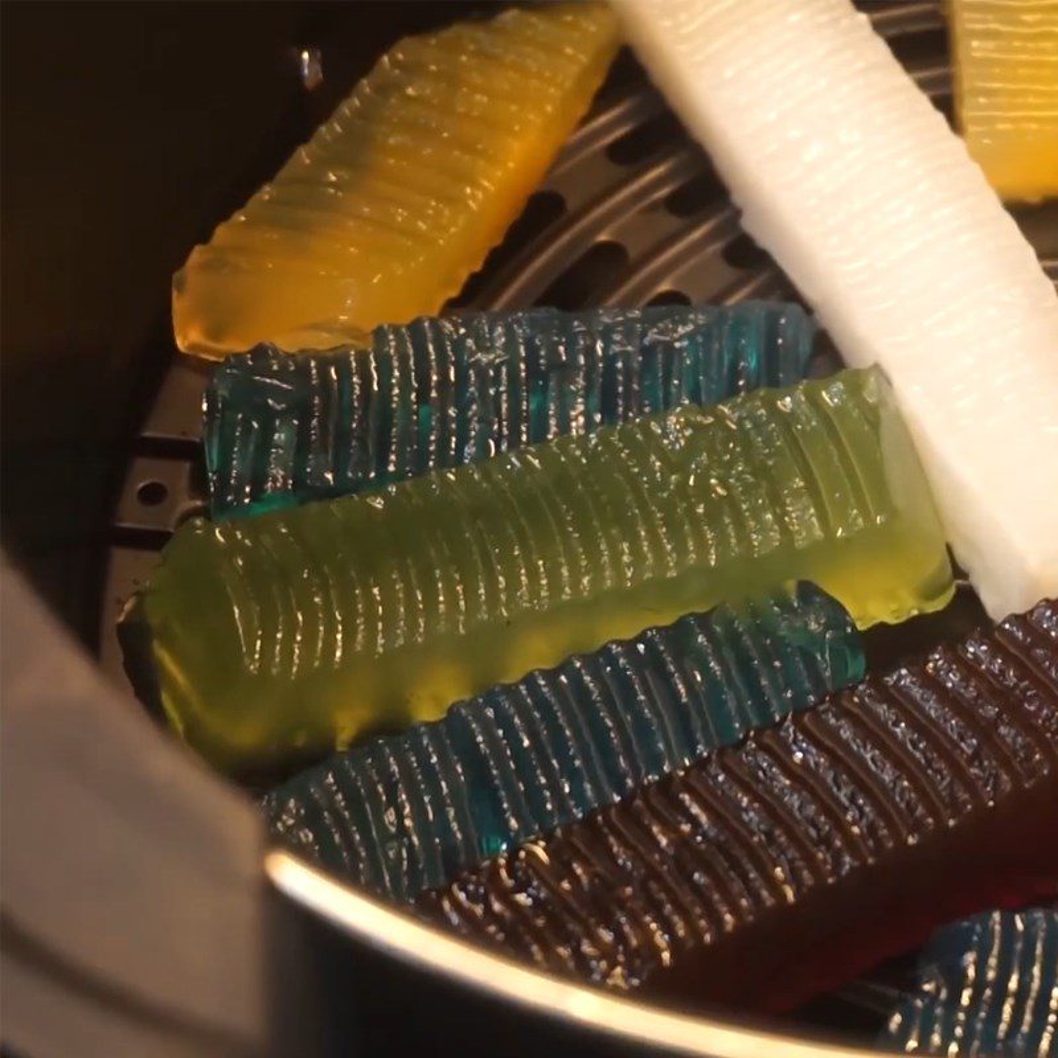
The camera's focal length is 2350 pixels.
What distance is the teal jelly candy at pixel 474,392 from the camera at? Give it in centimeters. The camera is 22.8 cm from the teal jelly candy at pixel 474,392.
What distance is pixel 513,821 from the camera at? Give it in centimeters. The camera is 20.2 cm from pixel 513,821.
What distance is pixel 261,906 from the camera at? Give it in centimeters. The camera is 16.1 cm from pixel 261,906.
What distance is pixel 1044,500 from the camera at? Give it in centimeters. The camera is 21.5 cm from pixel 1044,500.
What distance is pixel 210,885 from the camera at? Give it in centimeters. The camera is 16.1 cm from pixel 210,885.
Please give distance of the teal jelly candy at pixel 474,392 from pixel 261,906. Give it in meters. Looks like 0.079 m.
